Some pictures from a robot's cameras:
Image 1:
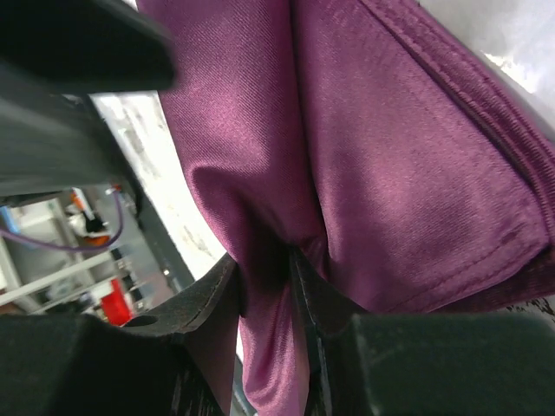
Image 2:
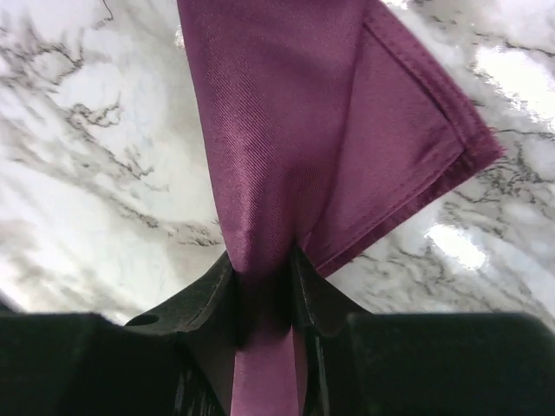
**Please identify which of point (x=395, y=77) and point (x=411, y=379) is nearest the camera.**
point (x=411, y=379)

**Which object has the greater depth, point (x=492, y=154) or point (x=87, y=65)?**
point (x=87, y=65)

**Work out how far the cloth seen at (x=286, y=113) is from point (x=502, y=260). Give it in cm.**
about 9.7 cm

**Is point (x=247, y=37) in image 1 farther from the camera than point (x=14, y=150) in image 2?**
no

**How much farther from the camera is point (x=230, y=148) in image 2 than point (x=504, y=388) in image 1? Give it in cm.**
8.0 cm

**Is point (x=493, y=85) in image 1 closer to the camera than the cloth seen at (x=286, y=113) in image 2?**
yes

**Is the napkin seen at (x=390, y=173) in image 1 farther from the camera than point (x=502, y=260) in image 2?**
no

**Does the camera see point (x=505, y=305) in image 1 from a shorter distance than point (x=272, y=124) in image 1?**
yes

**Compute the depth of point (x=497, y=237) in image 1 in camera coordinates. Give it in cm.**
about 8.2 cm

